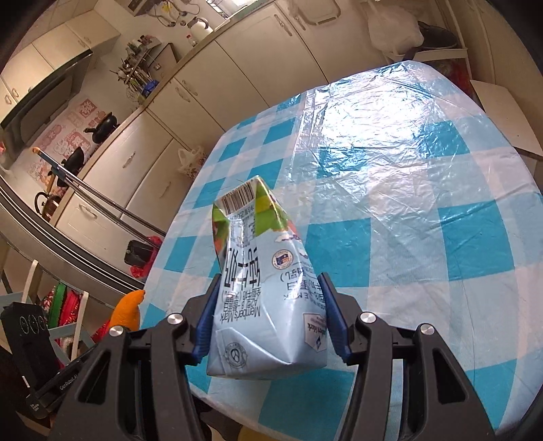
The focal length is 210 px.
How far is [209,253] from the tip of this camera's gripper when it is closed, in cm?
13.8

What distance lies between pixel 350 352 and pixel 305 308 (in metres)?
0.028

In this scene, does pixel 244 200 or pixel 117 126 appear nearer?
pixel 244 200

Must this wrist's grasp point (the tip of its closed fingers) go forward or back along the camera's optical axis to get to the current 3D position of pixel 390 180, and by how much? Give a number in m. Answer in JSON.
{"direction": "forward", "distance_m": 0.029}

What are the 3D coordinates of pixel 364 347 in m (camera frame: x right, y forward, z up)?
(0.034, 0.062, -0.044)

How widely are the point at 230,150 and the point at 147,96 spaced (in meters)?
1.330

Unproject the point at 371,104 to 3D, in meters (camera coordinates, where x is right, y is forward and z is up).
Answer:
(0.139, 0.229, 0.170)

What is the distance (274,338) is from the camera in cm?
7.2

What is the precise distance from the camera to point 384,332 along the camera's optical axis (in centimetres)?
6.4

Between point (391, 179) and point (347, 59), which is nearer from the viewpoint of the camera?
point (391, 179)

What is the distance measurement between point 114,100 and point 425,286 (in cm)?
230.8

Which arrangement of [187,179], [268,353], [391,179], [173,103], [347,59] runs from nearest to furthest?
1. [268,353]
2. [391,179]
3. [347,59]
4. [173,103]
5. [187,179]

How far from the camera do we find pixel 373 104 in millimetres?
226

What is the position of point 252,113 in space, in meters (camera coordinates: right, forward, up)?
(-0.115, 1.126, 0.685)

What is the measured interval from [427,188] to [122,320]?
309 millimetres

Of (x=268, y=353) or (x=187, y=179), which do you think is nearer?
(x=268, y=353)

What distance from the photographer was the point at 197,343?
0.069m

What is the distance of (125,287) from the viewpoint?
0.557 metres

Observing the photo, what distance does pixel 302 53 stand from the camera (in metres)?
0.739

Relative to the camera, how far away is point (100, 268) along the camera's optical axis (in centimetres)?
49.2

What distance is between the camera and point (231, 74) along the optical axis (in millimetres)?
903

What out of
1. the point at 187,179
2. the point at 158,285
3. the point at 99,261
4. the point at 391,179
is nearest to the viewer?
the point at 391,179

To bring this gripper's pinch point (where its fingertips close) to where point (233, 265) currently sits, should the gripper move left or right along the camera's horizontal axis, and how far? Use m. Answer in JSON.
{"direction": "left", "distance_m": 0.021}

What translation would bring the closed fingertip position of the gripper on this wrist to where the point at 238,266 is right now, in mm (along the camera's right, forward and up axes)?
(-19, -22, 16)

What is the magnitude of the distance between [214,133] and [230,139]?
3.334 ft

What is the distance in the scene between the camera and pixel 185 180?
1418 mm

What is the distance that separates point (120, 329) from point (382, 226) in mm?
174
